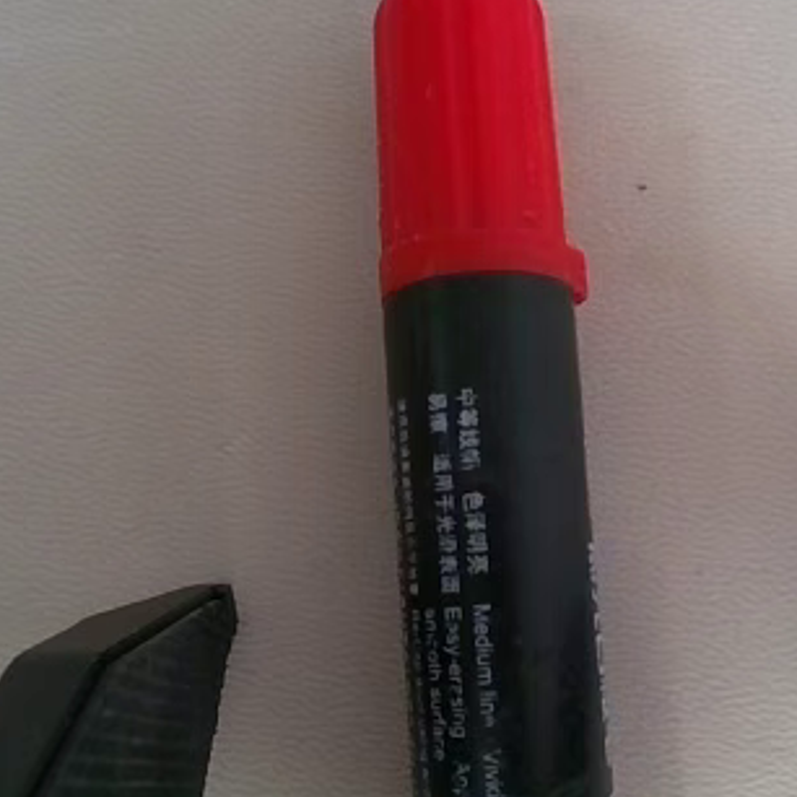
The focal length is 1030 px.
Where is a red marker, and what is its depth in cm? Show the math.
Pixel: (484, 273)
Opposite edges: (401, 553), (590, 542)
Apparent span = √((590 − 401)² + (553 − 542)²) = 189 px
True span ≈ 1.7 cm
Depth = focal length × true span / apparent span = 1030 × 1.7 / 189 = 9.3 cm
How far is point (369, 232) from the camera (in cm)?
10.4
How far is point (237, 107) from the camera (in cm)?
10.4
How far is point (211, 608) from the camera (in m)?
0.087
